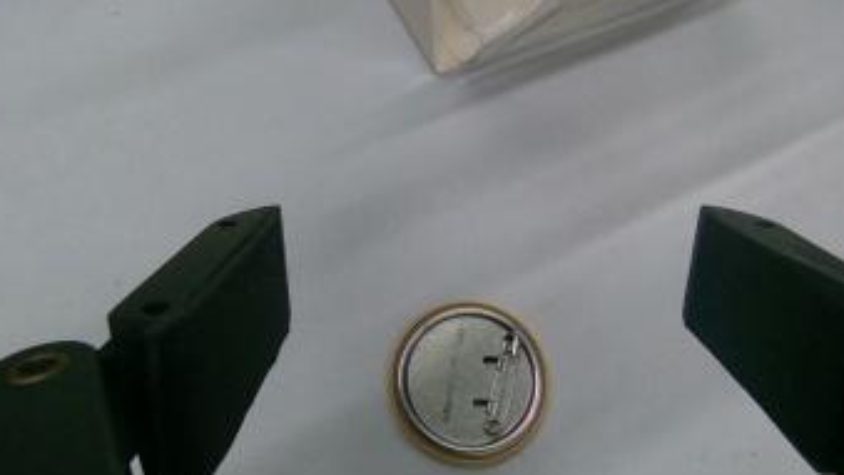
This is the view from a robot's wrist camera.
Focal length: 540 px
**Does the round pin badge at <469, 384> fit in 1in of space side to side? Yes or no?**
no

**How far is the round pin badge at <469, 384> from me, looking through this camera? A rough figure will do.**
I'd say 15cm.

